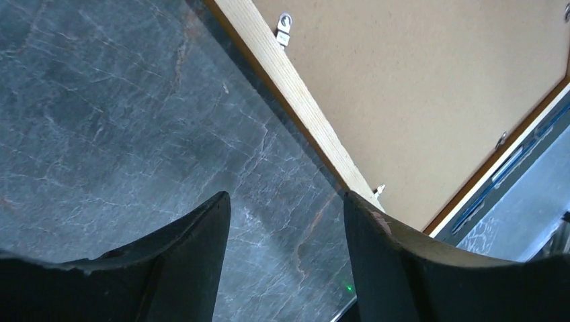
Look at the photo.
Q: I need to know whether the small metal clip seen at (x=286, y=20) is less than 20cm from the hand's fingertips. Reply YES or NO.
A: YES
Q: Is the gripper pointing at the board seen at (x=426, y=74) tightly enough, meaning within 5cm? Reply YES or NO.
A: NO
Q: how far ahead along the gripper direction is the board seen at (x=426, y=74)
Round it.
A: Around 13cm
